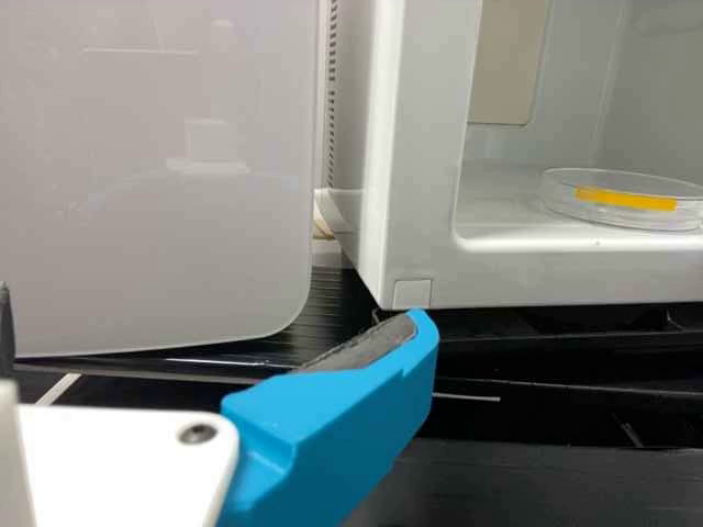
sensor-to-spot at pixel (189, 147) distance:
21.2 centimetres
distance from camera to the spot at pixel (538, 158):
49.9 centimetres
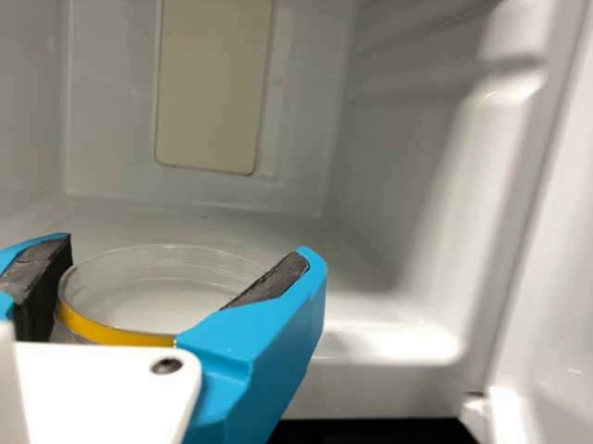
sensor-to-spot at pixel (465, 384) distance:
18.4 centimetres
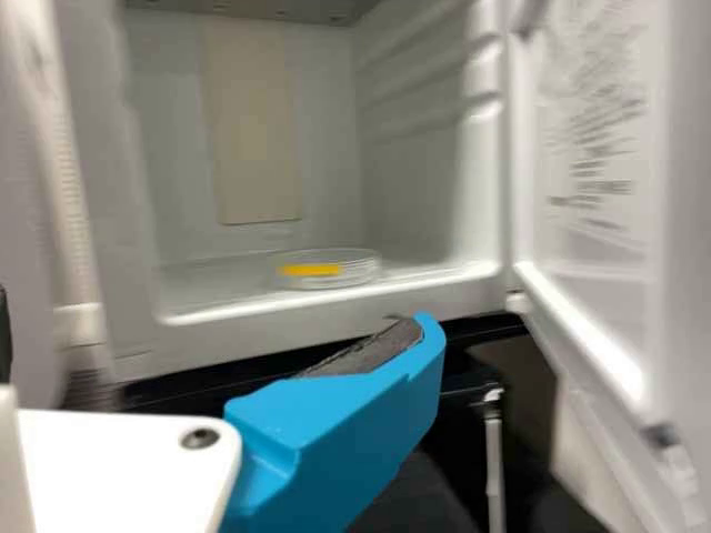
sensor-to-spot at pixel (231, 352) distance:
31.5 centimetres
